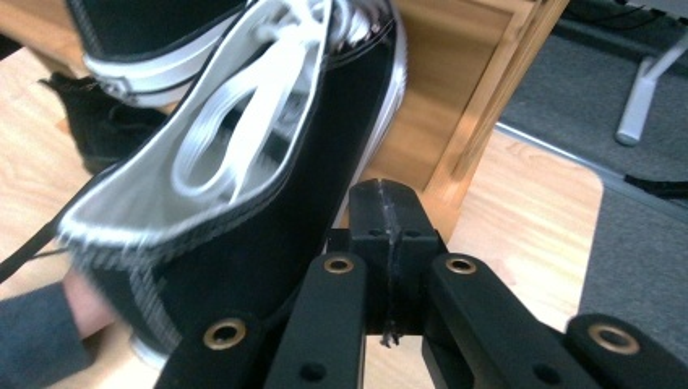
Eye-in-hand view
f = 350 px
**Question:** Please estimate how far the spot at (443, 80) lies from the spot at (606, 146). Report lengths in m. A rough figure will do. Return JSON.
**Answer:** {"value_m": 1.26}

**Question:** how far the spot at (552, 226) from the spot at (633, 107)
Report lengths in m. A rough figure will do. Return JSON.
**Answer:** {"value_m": 1.20}

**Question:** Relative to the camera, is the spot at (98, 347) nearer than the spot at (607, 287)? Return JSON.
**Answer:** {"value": true}

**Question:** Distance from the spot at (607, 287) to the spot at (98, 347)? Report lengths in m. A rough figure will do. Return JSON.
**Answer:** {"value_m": 1.15}

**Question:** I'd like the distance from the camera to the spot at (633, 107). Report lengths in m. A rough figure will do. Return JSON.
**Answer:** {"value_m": 1.23}

